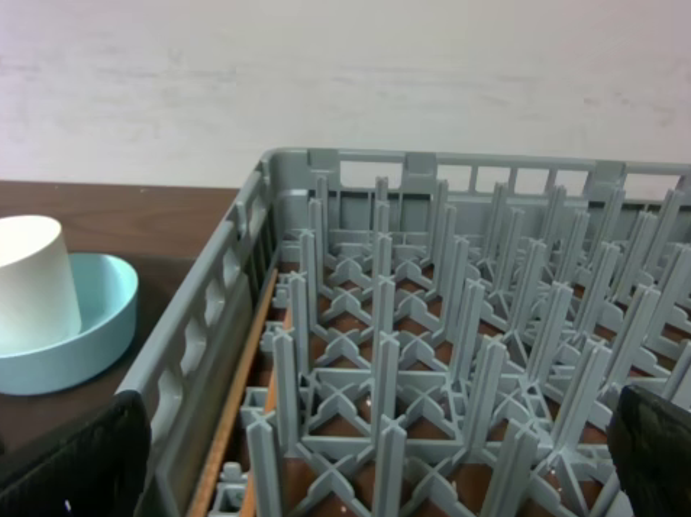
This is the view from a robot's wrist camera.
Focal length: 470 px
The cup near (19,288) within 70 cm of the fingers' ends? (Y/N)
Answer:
Y
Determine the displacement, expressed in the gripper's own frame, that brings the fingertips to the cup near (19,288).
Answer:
left: 21.4 cm, down: 6.2 cm, forward: 17.5 cm
